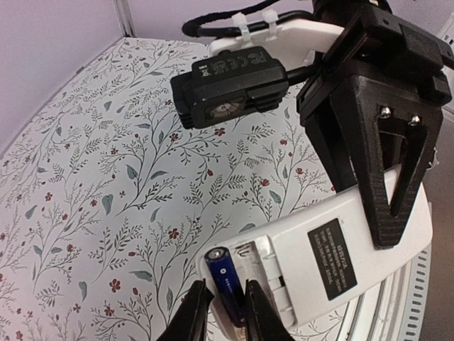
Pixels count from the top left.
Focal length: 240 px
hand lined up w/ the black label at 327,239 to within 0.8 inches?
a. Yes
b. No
b
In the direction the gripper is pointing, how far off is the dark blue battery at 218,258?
0.2 inches
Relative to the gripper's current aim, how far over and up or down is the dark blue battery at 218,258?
left 0.1 inches, then up 0.6 inches
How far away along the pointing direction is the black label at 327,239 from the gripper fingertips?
0.5 inches
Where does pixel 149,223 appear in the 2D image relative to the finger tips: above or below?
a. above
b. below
a
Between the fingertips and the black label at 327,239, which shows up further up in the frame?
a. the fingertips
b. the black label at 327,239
b
